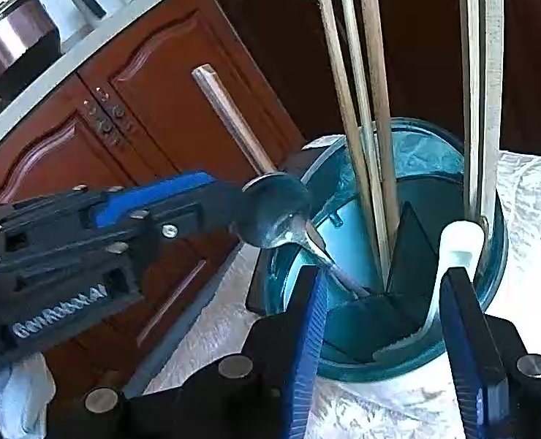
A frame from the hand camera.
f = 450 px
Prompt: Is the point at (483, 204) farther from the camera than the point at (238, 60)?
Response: No.

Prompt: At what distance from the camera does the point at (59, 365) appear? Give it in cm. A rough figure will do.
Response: The camera sees the point at (59, 365) at a depth of 111 centimetres.

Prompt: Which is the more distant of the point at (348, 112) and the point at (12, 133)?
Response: Of the point at (348, 112) and the point at (12, 133), the one with the larger depth is the point at (12, 133).

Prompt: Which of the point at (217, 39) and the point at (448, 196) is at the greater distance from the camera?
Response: Of the pair the point at (217, 39) and the point at (448, 196), the one farther out is the point at (217, 39).

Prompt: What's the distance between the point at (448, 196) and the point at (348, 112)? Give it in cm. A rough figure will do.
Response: The distance of the point at (448, 196) from the point at (348, 112) is about 6 centimetres.

